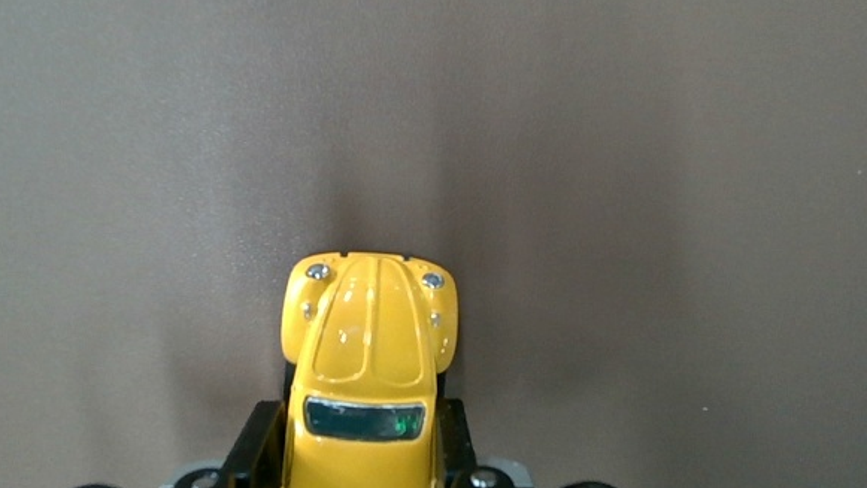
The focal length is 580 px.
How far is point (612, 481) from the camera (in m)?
0.171
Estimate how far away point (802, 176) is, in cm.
16.9
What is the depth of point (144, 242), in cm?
15.9
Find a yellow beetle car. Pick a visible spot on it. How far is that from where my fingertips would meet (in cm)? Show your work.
Where the fingertips would meet: pixel (357, 431), depth ≈ 16.4 cm
Yellow beetle car: pixel (364, 421), depth ≈ 13.6 cm
Forward = object depth - fingertip depth = 13.6 - 16.4 = -2.8 cm
Right of the fingertips ≈ 0.3 cm
Down from the fingertips ≈ -1.3 cm
Distance = √(forward² + right² + down²) = √((-2.8)² + 0.3² + (-1.3)²) = 3.1 cm
